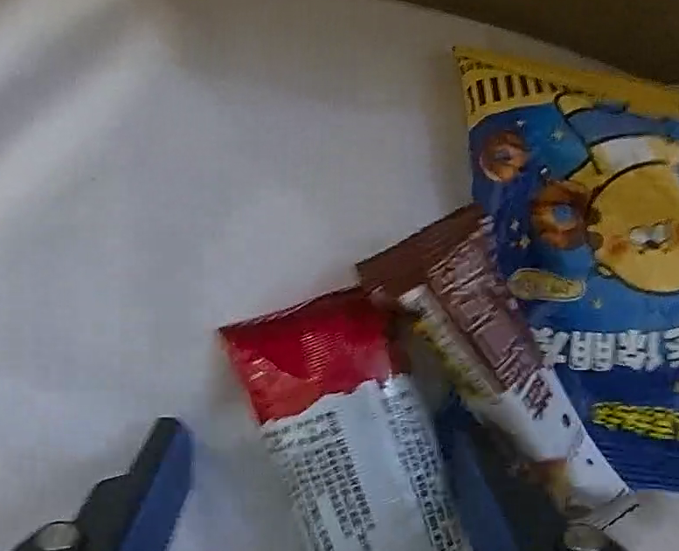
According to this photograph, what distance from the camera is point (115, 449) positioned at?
10.8cm

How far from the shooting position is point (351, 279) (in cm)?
12.7

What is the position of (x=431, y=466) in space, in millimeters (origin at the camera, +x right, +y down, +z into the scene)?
(19, 38, 103)

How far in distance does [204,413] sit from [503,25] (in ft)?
0.458

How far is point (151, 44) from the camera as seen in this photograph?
126 millimetres

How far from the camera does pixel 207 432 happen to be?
0.113 m

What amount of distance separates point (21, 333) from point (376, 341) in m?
0.080

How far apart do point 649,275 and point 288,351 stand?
88 millimetres

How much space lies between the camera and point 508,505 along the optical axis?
0.271ft

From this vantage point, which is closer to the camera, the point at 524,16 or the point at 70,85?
the point at 70,85

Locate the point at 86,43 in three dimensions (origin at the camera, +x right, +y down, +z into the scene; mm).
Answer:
(-66, -62, 122)

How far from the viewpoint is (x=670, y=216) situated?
11.6cm

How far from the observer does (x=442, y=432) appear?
107 millimetres

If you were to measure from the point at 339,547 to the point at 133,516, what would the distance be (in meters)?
0.043

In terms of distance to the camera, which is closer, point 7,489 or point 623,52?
point 7,489

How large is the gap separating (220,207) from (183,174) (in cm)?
1.2

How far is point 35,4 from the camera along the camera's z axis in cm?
12.0

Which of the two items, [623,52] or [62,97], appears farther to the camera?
[623,52]

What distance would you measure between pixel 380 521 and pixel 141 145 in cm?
10.1

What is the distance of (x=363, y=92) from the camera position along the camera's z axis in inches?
5.35

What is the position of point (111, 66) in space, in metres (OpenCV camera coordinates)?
(-0.058, -0.054, 0.122)
